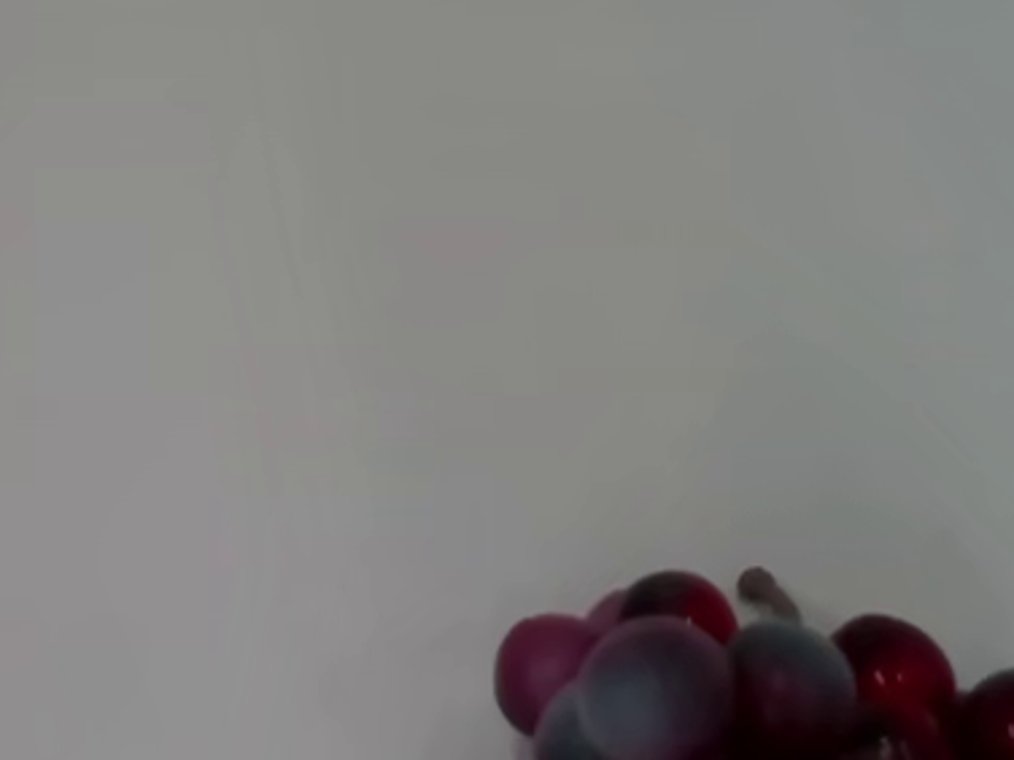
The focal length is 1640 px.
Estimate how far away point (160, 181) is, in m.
0.33
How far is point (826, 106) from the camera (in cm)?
31.3
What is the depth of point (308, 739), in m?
0.26
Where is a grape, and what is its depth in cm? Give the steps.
Pixel: (656, 680)
Opposite edges: (581, 706), (731, 684)
Span in the image = √((731 − 581)² + (706 − 684)²) = 152 px
Real span ≈ 1.7 cm
Depth = focal length × real span / span in the image = 1640 × 1.7 / 152 = 18.3 cm
